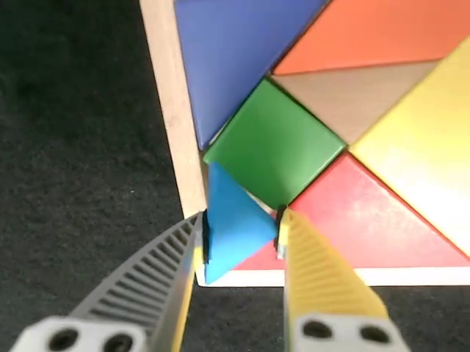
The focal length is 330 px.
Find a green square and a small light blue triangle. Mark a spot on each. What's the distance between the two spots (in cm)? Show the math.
Green square: pixel (275, 142), depth ≈ 11.4 cm
Small light blue triangle: pixel (231, 232), depth ≈ 11.5 cm
Gap in the image plane ≈ 3.4 cm
Depth gap = 11.5 - 11.4 = 0.1 cm
Total distance = √(gap in the image plane² + depth gap²) = √(3.4² + 0.1²) = 3.4 cm
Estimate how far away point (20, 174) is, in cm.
14.3
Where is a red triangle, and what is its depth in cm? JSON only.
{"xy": [352, 213], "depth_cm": 12.3}
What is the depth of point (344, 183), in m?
0.118
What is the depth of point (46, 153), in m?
0.137
